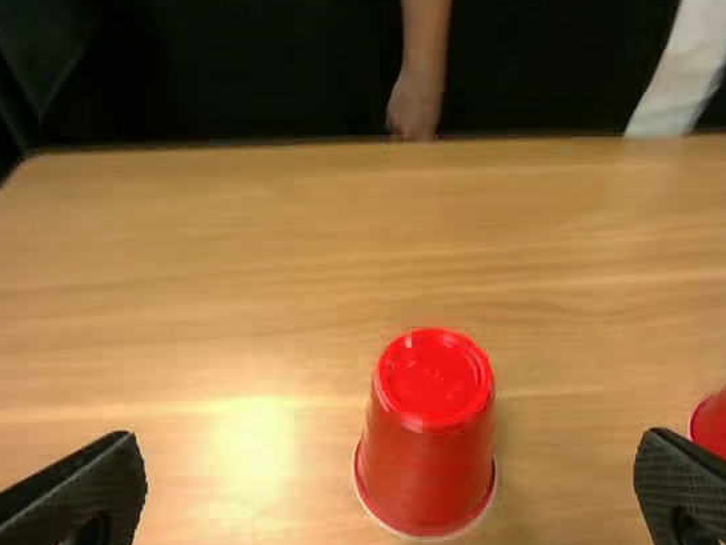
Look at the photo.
How much farther pixel (614, 9) is than pixel (668, 436) from the camera: 49 cm.
Relative to the camera, pixel (143, 417) sits at a depth of 38 cm.
Going straight from pixel (542, 291) to pixel (664, 131) covers 37 cm.
Pixel (149, 353) lies at roughly 42 cm from the camera.
As the crow flies, pixel (668, 436) to pixel (189, 371) is 38 cm.
